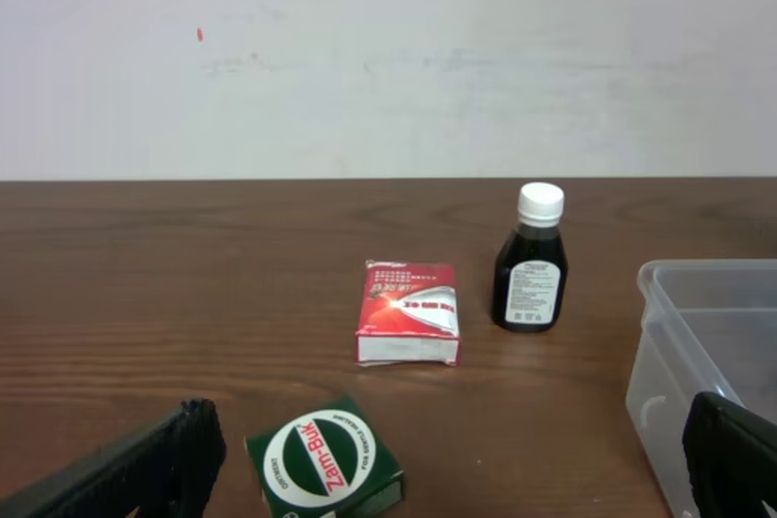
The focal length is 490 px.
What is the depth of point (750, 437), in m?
0.070
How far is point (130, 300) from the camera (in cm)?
38.8
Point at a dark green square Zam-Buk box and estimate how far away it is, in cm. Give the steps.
Location: (326, 466)
Opposite edges: (265, 496), (383, 445)
Apparent size = sqrt((383 - 265)**2 + (496 - 445)**2) = 129 px
Actual size ~ 5.9 cm
Distance = focal length * actual size / apparent size = 490 * 5.9 / 129 = 22.4 cm
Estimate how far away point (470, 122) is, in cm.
58.2
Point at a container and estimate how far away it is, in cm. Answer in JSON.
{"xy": [747, 316], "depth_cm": 28.7}
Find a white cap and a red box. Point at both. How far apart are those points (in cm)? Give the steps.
White cap: pixel (539, 196), depth ~ 32.6 cm
Red box: pixel (410, 306), depth ~ 34.2 cm
Difference in the image plane ~ 11.5 cm
Depth difference = 34.2 - 32.6 = 1.6 cm
Total distance = sqrt(difference in the image plane**2 + depth difference**2) = sqrt(11.5**2 + 1.6**2) = 11.6 cm
